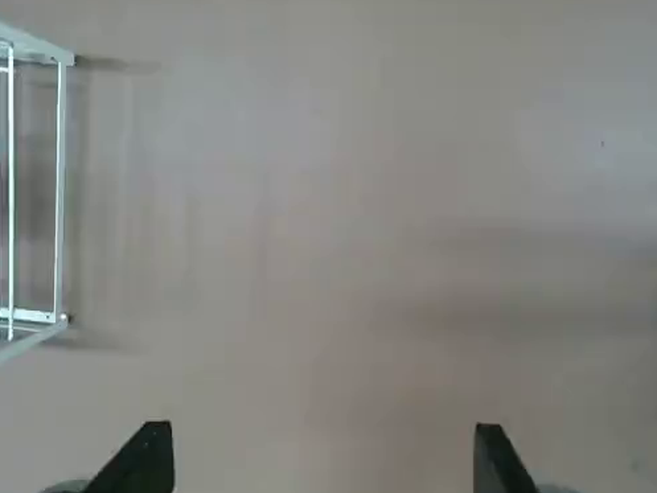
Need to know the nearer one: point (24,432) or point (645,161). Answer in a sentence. Of point (24,432) and point (645,161), the lower depth value goes to point (645,161).
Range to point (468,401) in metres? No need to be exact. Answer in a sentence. The estimated depth of point (468,401) from the camera is 0.61 meters.
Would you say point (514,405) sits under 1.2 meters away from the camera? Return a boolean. True
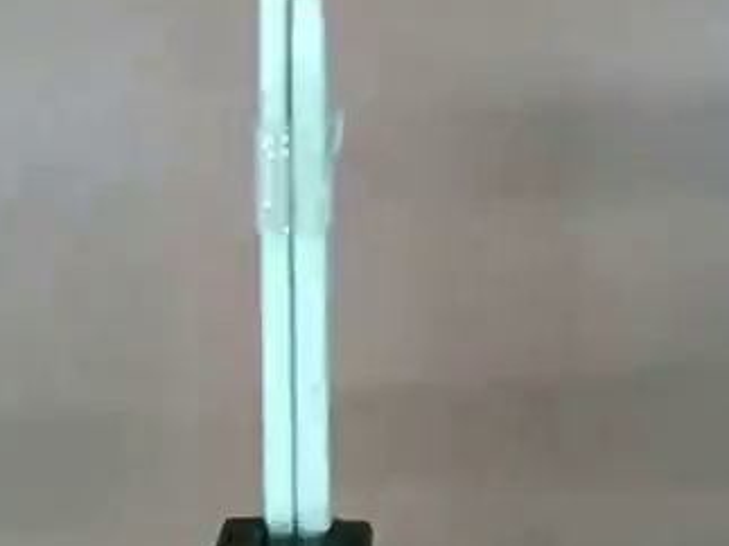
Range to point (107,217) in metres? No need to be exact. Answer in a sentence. The estimated depth of point (107,217) from the camera is 0.25 meters.
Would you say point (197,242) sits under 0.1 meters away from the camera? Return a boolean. False
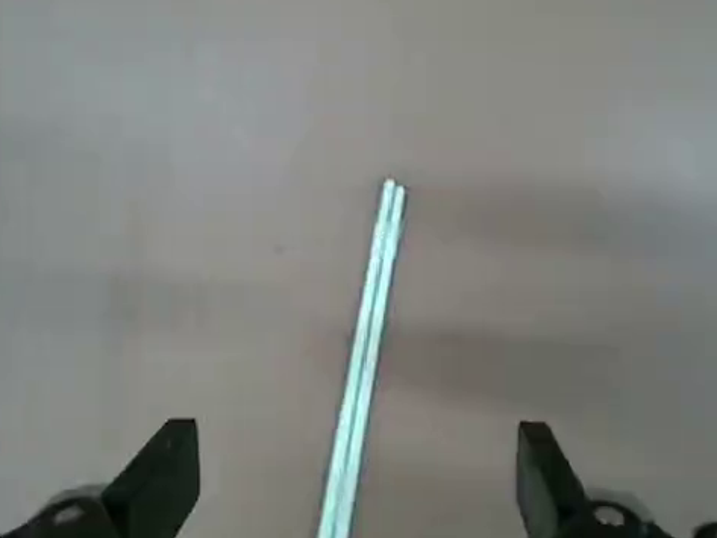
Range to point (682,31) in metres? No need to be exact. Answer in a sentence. The estimated depth of point (682,31) from the camera is 0.28 meters.
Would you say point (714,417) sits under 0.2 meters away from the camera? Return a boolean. False
